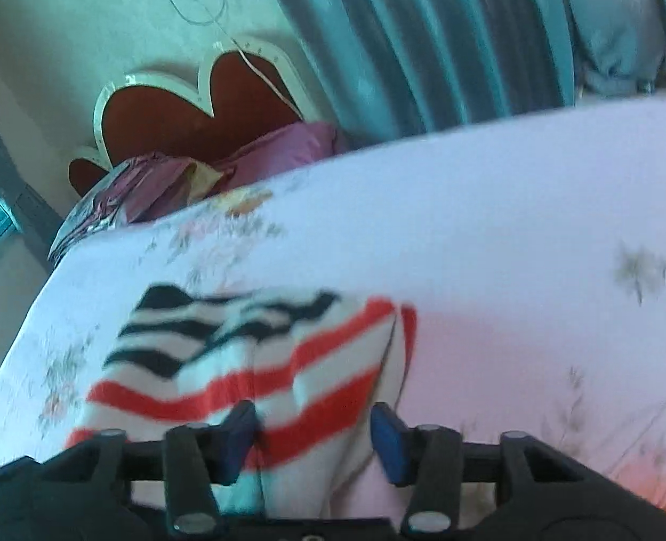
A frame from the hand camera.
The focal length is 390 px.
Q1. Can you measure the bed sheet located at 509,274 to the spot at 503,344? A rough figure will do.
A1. 5cm

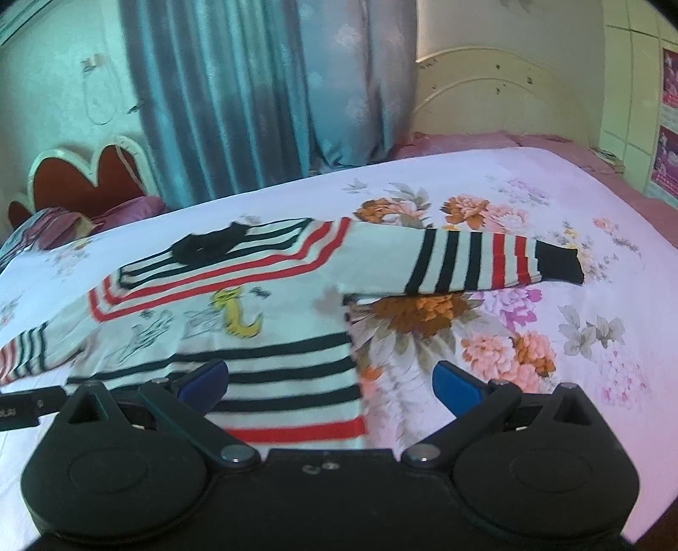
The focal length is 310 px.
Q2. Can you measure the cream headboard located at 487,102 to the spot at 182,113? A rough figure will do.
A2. 166cm

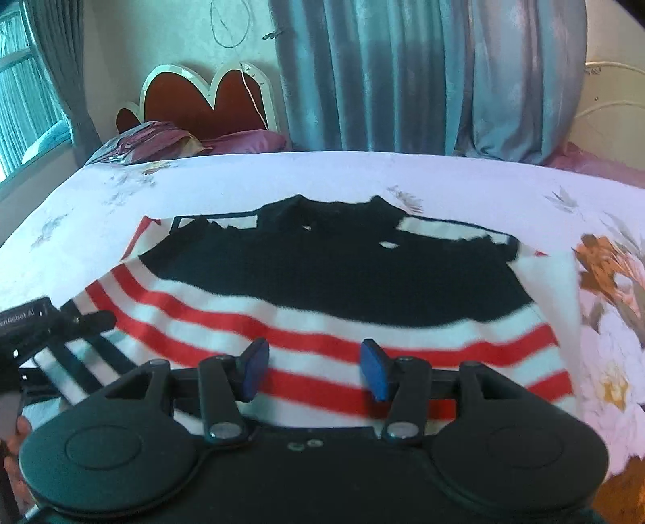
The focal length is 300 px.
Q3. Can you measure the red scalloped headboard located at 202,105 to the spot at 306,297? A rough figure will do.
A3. 166cm

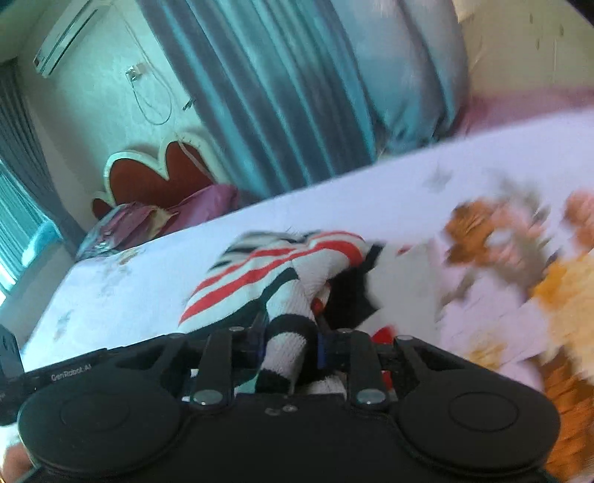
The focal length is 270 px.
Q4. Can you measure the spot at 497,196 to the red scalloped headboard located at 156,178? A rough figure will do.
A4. 182cm

